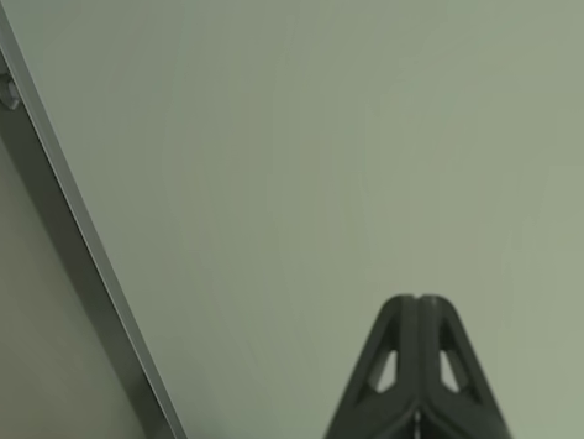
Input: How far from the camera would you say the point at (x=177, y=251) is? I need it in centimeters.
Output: 73.5 cm.
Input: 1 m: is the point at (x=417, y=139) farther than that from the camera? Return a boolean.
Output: False
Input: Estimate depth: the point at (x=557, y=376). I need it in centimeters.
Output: 70.4 cm.
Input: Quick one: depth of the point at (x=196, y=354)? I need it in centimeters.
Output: 82.2 cm.
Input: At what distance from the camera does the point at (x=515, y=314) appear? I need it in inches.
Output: 26.3 in.
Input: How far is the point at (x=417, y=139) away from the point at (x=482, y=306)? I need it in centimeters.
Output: 22.0 cm.
